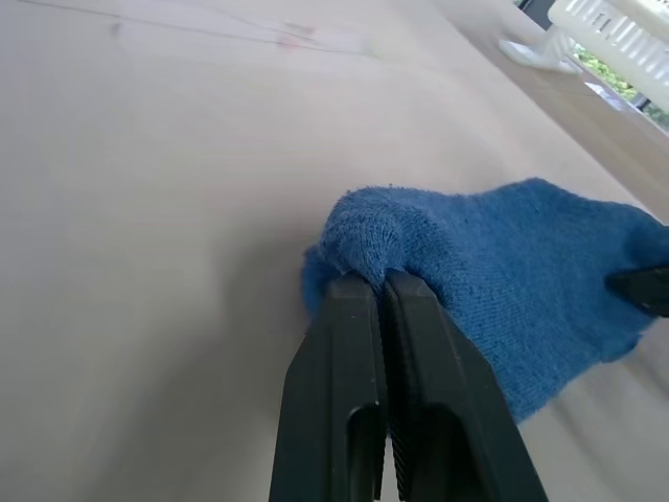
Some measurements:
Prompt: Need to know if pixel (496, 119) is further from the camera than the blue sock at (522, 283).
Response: yes

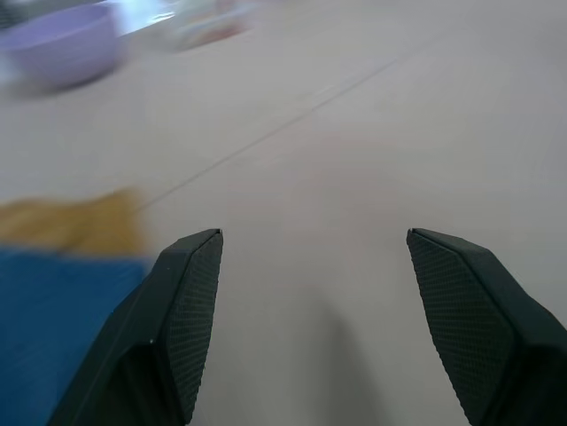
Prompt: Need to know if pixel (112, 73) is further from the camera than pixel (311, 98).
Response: yes

